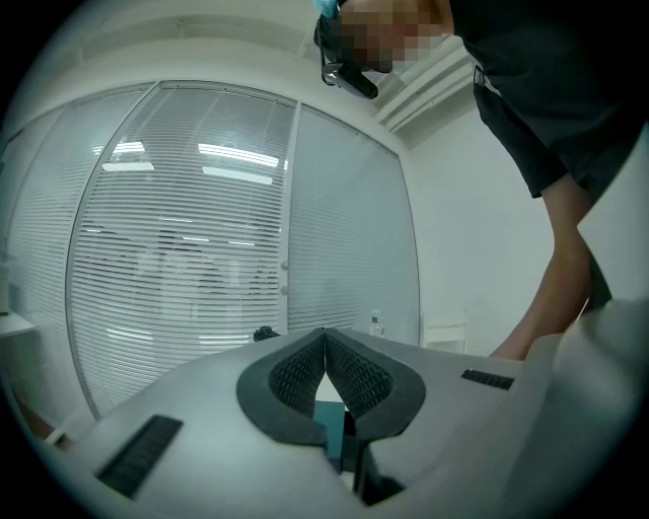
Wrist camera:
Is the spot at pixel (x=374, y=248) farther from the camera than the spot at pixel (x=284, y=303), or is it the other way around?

The spot at pixel (x=374, y=248).

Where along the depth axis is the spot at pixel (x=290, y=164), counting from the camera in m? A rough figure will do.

0.72 metres.

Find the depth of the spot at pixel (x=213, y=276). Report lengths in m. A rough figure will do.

0.50 metres.

